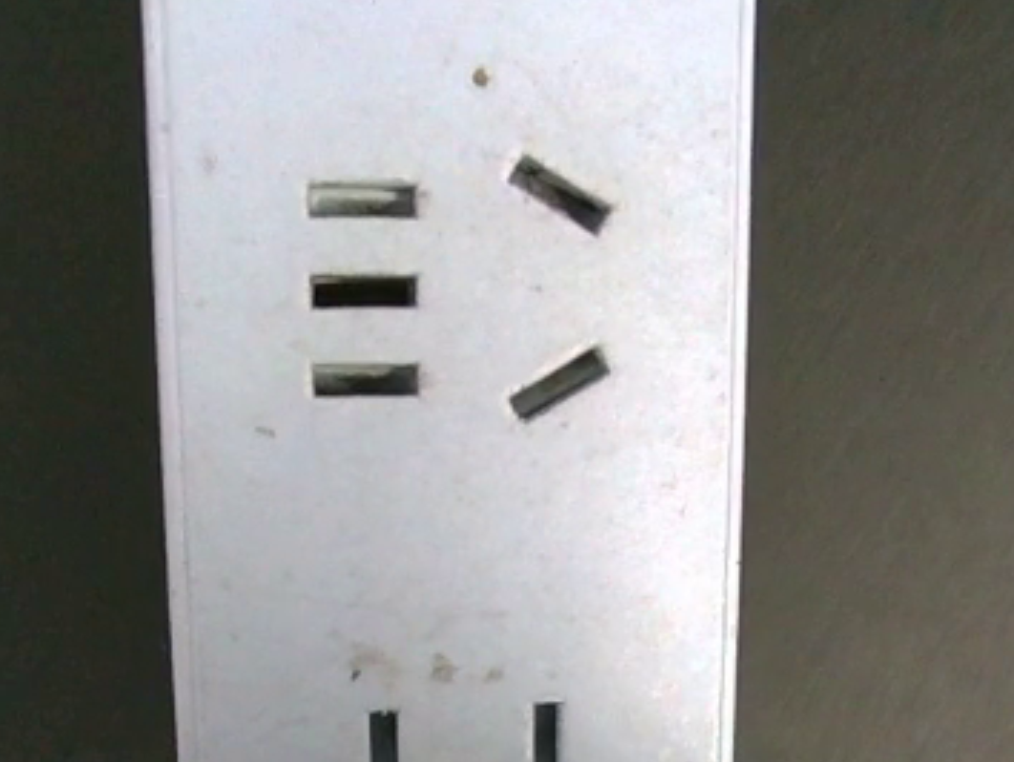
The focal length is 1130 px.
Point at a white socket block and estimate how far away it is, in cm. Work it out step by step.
Location: (448, 127)
Edge pixels: (170, 541), (737, 541)
Apparent size = 737 − 170 = 567 px
Real size ≈ 4.2 cm
Depth = focal length × real size ÷ apparent size = 1130 × 4.2 ÷ 567 = 8.4 cm
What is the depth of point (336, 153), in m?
0.078
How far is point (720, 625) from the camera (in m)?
0.086
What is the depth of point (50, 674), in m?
0.113
